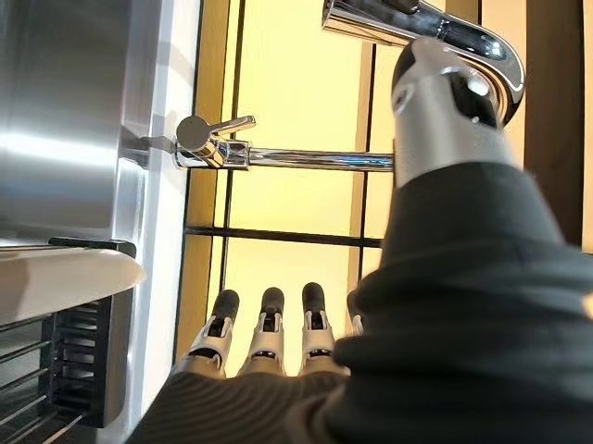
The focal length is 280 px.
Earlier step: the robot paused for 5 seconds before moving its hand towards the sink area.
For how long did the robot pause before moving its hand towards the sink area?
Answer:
5 seconds
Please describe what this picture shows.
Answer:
A robotic hand with dark-tipped fingers is seen close up near a chrome faucet, with a pale dish in a dark rack and a shiny metal surface to the left.
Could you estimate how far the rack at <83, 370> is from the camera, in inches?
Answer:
12.3 inches
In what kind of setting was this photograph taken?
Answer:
It appears to be a kitchen sink area with a chrome faucet and a warmly lit, tiled-looking backdrop.
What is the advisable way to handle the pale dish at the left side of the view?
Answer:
Grip it gently by its edge.
